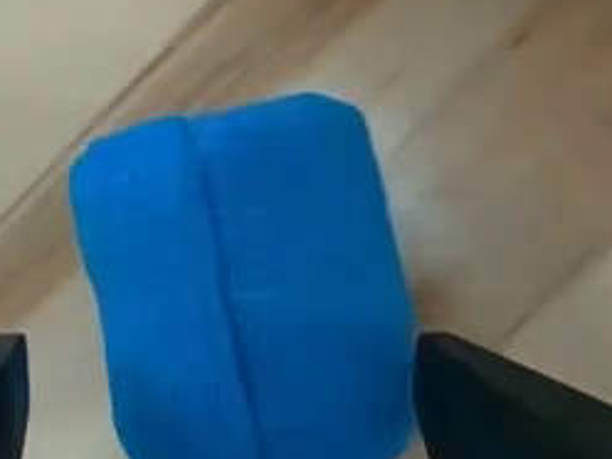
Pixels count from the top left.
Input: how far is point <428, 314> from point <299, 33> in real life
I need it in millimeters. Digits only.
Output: 58
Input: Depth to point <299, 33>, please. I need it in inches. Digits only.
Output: 6
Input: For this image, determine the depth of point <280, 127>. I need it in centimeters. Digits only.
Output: 11
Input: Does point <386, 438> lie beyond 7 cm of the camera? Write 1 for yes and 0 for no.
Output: 1
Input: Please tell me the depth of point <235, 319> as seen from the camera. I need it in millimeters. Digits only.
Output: 108
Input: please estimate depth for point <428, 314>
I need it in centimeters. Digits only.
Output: 16
